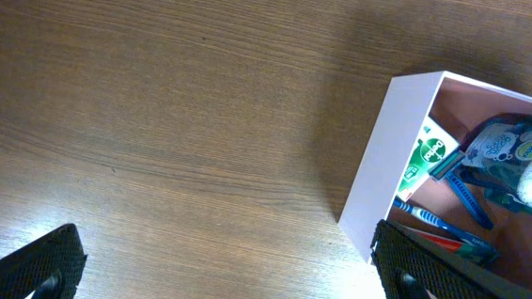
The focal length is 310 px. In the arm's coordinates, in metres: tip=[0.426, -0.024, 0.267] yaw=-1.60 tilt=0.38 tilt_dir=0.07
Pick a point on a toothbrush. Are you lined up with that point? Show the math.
Toothbrush: at (417, 212)
Spot straight below the gripper: (240, 141)
Error right in the image ~ 0.211 m
Error up in the image ~ -0.079 m
Image right, in the arm's axes = (cos(yaw), sin(yaw)) = (cos(-1.60), sin(-1.60)) = (-0.029, -1.000)
Image up, in the arm's axes = (-sin(yaw), cos(yaw)) = (1.000, -0.029)
Move = error right * image right + error up * image up = 0.211 * (-0.029, -1.000) + (-0.079) * (1.000, -0.029) = (-0.085, -0.209) m
Goal = tip + move = (0.426, -0.024) + (-0.085, -0.209) = (0.341, -0.233) m
Distance to move = sqrt((-0.085)**2 + (-0.209)**2) = 0.226 m
Lined up (within 0.02 m)? 0.226 >= 0.02, so no
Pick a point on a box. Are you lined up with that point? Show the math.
Box: at (445, 96)
Spot straight below the gripper: (240, 141)
Error right in the image ~ 0.236 m
Error up in the image ~ 0.058 m
Image right, in the arm's axes = (cos(yaw), sin(yaw)) = (cos(-1.60), sin(-1.60)) = (-0.029, -1.000)
Image up, in the arm's axes = (-sin(yaw), cos(yaw)) = (1.000, -0.029)
Move = error right * image right + error up * image up = 0.236 * (-0.029, -1.000) + 0.058 * (1.000, -0.029) = (0.051, -0.238) m
Goal = tip + move = (0.426, -0.024) + (0.051, -0.238) = (0.477, -0.262) m
Distance to move = sqrt(0.051**2 + (-0.238)**2) = 0.243 m
Lined up (within 0.02 m)? 0.243 >= 0.02, so no
